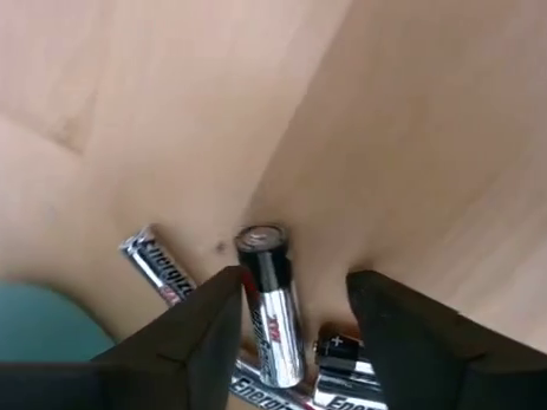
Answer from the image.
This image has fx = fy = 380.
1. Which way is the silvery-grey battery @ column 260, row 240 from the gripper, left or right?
Left, that's it.
